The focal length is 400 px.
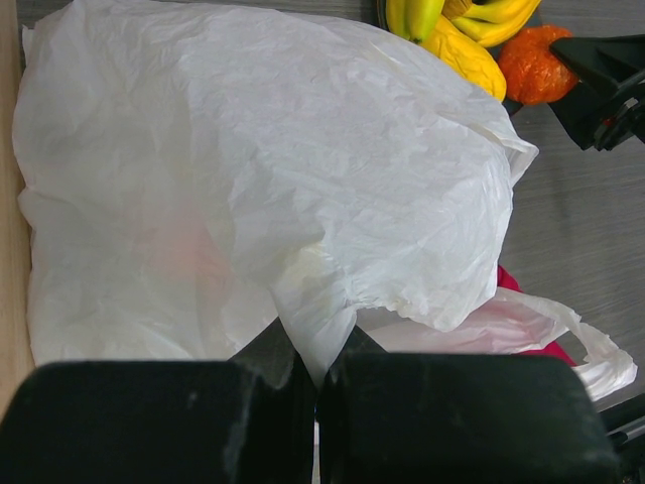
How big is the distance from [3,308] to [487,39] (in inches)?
18.06

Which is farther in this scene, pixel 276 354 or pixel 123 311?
pixel 123 311

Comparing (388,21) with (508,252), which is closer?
(388,21)

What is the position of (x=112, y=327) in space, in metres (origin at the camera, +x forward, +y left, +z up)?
(0.262, 0.141, -0.055)

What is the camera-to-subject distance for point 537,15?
44.2 centimetres

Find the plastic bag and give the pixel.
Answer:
(262,171)

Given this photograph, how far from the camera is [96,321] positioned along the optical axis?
0.860 feet

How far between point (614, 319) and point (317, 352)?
575mm

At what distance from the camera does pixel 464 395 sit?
0.106ft

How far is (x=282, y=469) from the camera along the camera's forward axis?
0.06m

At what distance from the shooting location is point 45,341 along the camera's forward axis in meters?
0.26

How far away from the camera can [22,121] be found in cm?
25.3

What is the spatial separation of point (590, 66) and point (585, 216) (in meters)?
0.21

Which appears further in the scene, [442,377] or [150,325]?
[150,325]

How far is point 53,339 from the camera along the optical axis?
261mm

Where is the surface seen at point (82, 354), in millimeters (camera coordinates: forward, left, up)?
(261, 161, -73)

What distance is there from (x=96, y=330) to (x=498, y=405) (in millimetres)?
287

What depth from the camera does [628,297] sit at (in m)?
0.52
